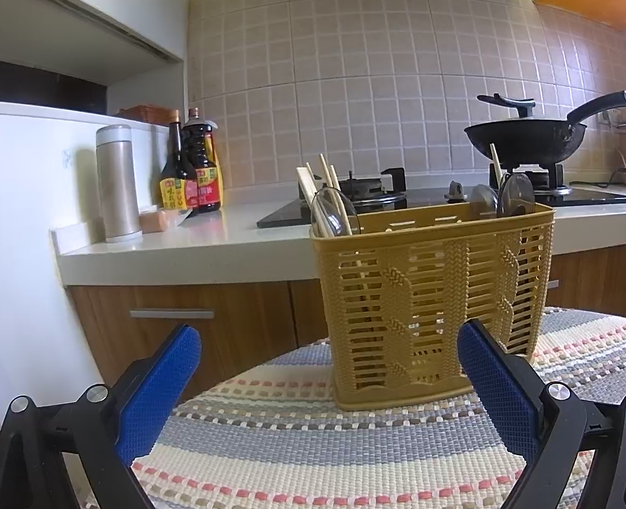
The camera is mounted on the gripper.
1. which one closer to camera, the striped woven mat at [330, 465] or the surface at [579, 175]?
The striped woven mat at [330, 465].
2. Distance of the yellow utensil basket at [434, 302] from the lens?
~20.8 centimeters.
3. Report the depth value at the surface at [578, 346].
~23.1 centimeters.
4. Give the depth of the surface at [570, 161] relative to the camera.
~82.3 centimeters.
